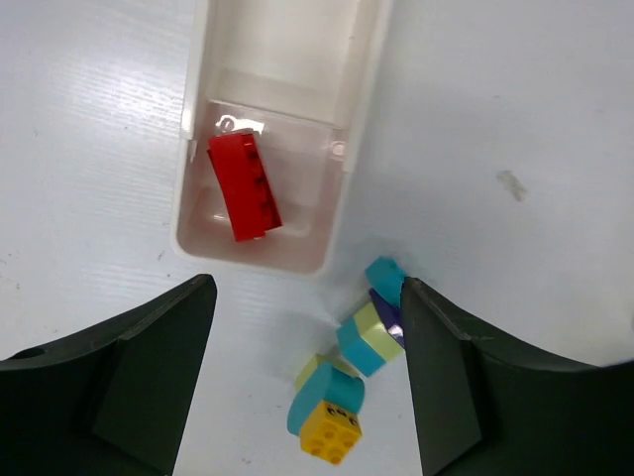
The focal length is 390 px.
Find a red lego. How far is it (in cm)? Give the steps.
Pixel: (245, 186)
Edge pixels: (228, 132), (260, 237)
Size in pixels = √((260 − 228)² + (237 − 132)²) = 110 px
True size ≈ 6.5 cm
Depth = focal length × true size / size in pixels = 390 × 6.5 / 110 = 23.0 cm
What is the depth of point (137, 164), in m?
0.27
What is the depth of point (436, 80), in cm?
27.6
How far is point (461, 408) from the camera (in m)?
0.08
